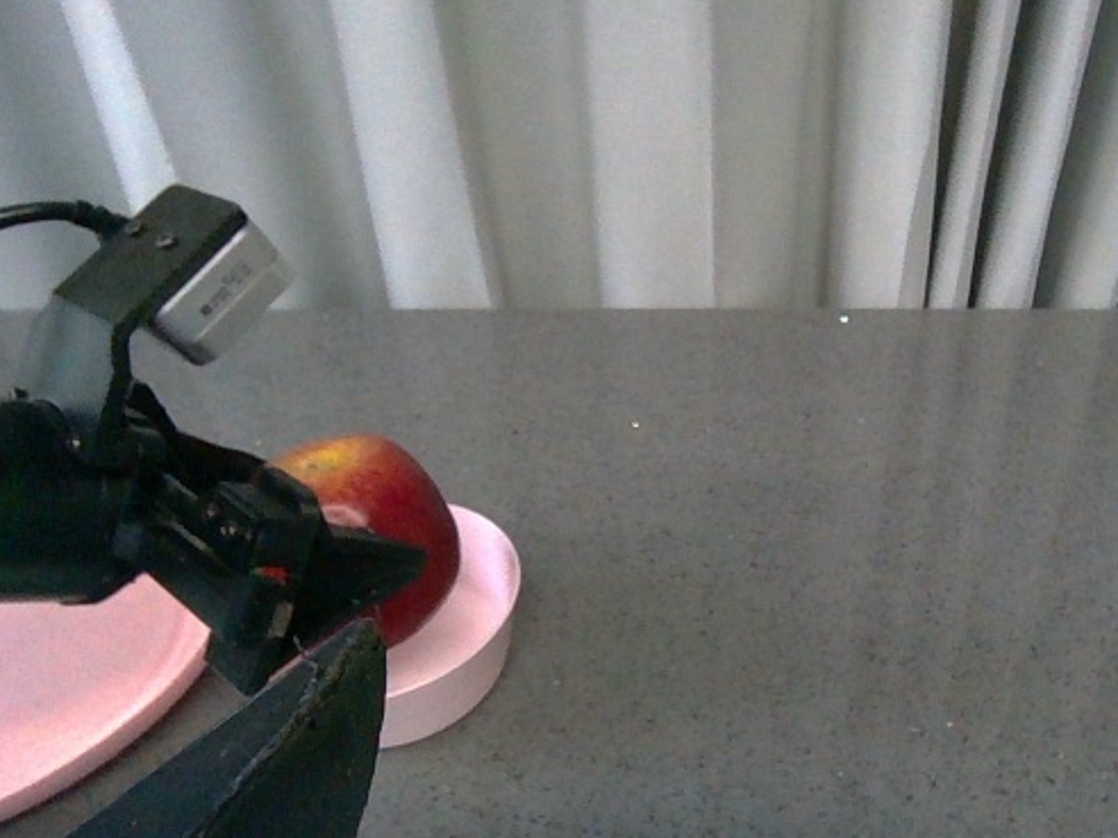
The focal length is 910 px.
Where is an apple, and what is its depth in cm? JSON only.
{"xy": [369, 487], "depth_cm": 35.2}
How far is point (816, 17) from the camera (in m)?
0.60
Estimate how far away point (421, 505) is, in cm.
36.9
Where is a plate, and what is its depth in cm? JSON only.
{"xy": [448, 682], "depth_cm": 35.8}
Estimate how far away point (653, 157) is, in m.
0.65
